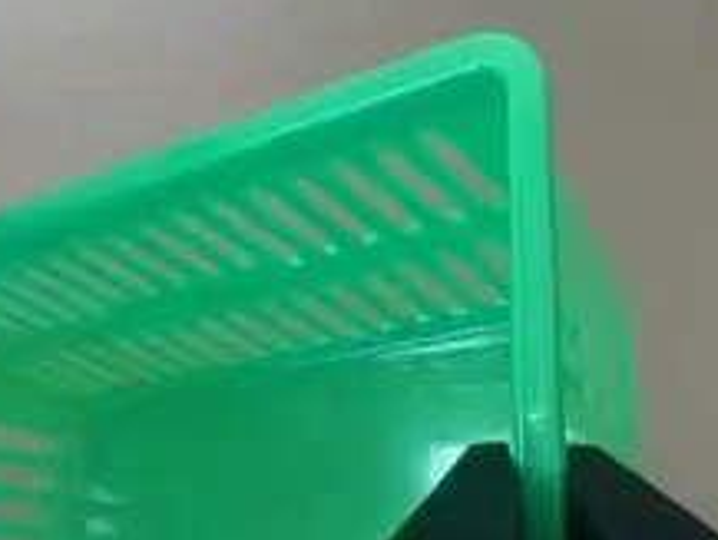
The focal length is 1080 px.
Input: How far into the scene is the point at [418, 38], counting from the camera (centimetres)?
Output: roughly 27.3 centimetres
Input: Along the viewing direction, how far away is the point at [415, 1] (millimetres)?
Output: roughly 278 millimetres
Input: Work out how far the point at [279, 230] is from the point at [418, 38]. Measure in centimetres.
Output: roughly 12.8 centimetres
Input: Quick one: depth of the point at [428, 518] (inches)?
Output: roughly 3.4 inches
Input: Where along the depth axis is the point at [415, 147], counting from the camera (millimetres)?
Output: roughly 141 millimetres
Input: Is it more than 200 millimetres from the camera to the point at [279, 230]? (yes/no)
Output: no
